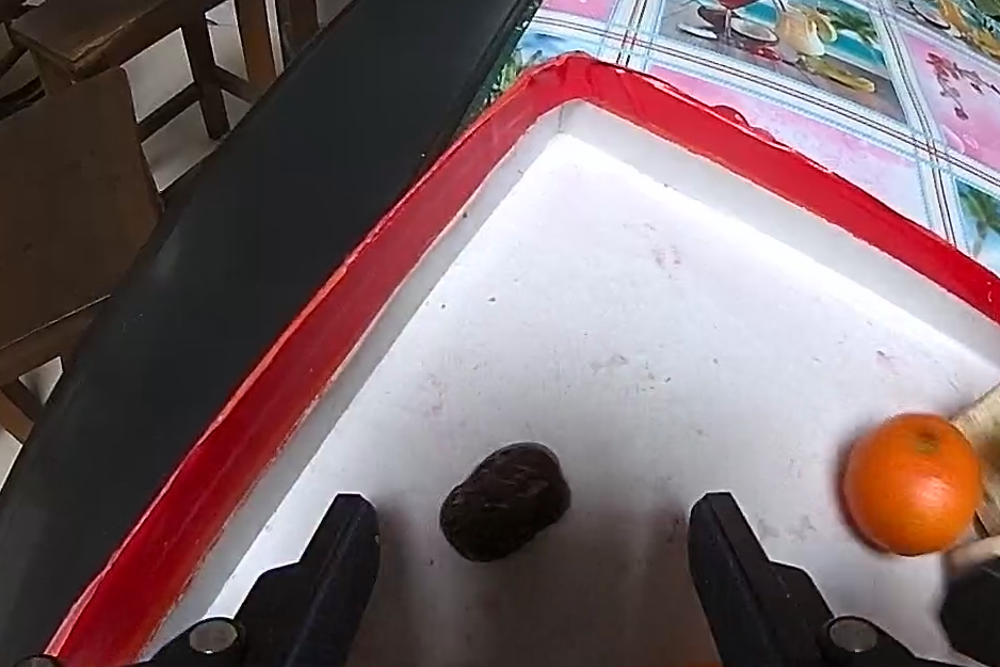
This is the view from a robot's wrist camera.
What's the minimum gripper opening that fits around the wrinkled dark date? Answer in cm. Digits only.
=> 1.9
